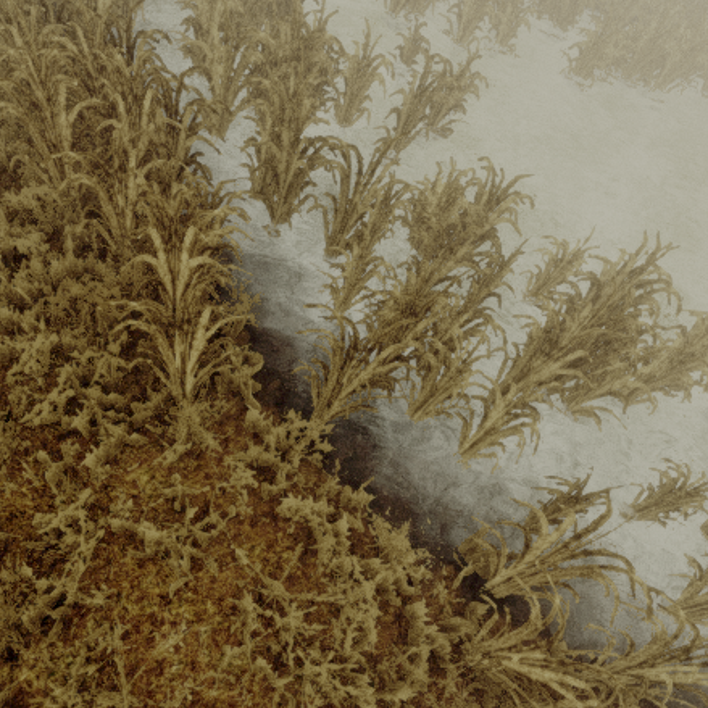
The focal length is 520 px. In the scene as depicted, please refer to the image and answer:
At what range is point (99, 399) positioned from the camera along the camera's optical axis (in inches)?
184

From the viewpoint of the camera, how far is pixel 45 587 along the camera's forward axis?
3.63 metres

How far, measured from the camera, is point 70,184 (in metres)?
5.50

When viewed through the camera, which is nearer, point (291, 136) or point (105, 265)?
point (105, 265)

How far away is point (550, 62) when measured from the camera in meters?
12.0

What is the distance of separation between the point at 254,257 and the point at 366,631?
4270 millimetres

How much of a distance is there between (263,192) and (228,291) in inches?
51.0

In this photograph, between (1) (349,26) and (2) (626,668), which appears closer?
(2) (626,668)

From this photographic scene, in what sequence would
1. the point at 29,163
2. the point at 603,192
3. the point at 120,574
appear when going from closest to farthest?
the point at 120,574 < the point at 29,163 < the point at 603,192

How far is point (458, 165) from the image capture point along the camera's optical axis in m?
8.97

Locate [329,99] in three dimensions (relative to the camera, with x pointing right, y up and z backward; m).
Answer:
(-0.37, 3.86, -7.83)

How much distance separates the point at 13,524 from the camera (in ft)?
13.7

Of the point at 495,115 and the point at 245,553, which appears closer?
the point at 245,553

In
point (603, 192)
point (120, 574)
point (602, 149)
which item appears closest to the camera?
point (120, 574)

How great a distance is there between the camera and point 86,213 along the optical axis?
577 centimetres

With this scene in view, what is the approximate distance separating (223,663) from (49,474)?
2082mm

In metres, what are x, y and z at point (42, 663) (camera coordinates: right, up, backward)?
(-2.31, -2.29, -3.78)

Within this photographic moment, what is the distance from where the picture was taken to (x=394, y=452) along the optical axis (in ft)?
17.9

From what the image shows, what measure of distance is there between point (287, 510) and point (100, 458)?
1693mm

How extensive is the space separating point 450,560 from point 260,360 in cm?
270

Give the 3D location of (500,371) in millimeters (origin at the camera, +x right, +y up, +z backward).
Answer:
(1638, -199, -5792)

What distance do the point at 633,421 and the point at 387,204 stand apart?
4.31m

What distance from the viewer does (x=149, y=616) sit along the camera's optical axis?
161 inches
